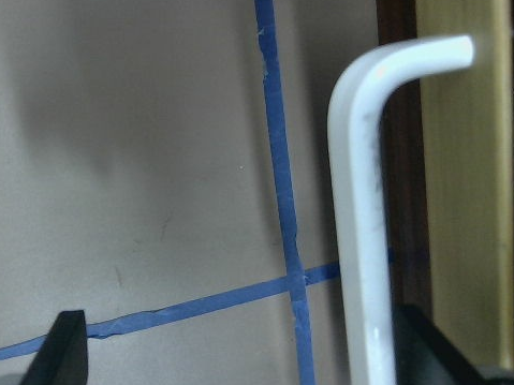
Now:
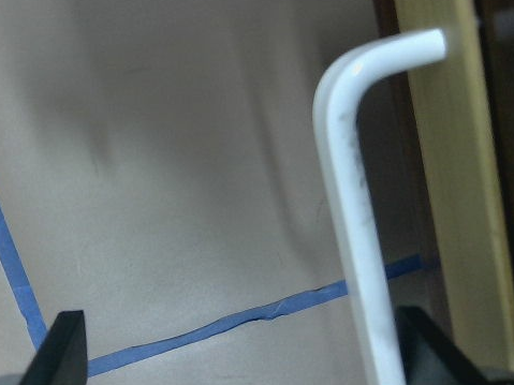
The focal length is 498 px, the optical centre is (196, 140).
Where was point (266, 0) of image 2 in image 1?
[127, 5]
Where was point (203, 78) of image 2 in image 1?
[51, 77]
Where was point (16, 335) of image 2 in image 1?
out of view
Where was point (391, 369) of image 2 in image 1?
moved
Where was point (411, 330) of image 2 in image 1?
on the gripper
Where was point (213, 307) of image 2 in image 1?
[40, 320]
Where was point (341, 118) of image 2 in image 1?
moved
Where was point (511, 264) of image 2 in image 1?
moved
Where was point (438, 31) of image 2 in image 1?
moved
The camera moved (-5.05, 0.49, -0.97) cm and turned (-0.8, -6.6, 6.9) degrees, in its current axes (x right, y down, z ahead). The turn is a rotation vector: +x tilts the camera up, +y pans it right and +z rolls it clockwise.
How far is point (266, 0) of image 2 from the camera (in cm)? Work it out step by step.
In image 1: (127, 5)
Lens distortion: small
Corrected for the turn = (127, 5) rotated by (0.8, 6.6, -6.9) degrees = (169, 5)
Disparity in x = 169 - 266 = -97 px
Pixels from centre = 169 - 196 = -27 px
Depth = (focal length × move right - pixels from centre × move ahead) / disparity = (498 × (-5.05) - (-27) × (-0.97)) / (-97) = (-2514.9 - 26.19) / (-97) = -2541.09 / (-97) = 26.2 cm
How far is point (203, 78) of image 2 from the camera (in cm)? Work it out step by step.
In image 1: (51, 77)
Lens distortion: small
Corrected for the turn = (51, 77) rotated by (0.8, 6.6, -6.9) degrees = (104, 86)
Disparity in x = 104 - 203 = -99 px
Pixels from centre = 104 - 196 = -92 px
Depth = (focal length × move right - pixels from centre × move ahead) / disparity = (498 × (-5.05) - (-92) × (-0.97)) / (-99) = (-2514.9 - 89.24) / (-99) = -2604.14 / (-99) = 26.3 cm
